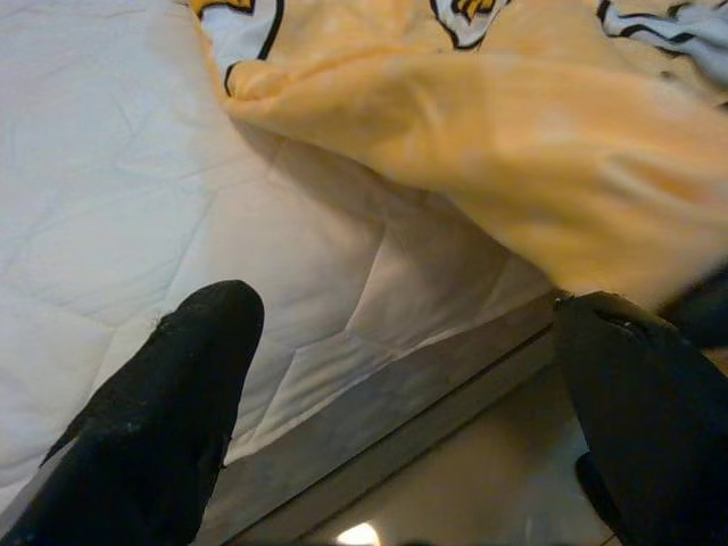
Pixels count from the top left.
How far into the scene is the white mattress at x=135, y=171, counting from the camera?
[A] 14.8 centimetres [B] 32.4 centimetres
[B] 32.4 centimetres
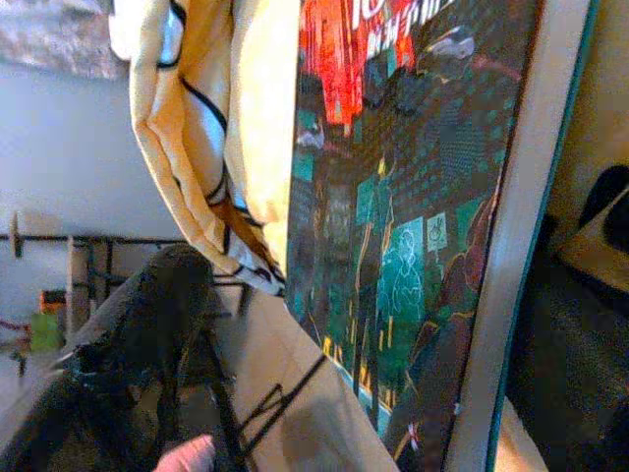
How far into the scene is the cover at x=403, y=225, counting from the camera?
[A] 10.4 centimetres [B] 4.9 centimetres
[A] 10.4 centimetres
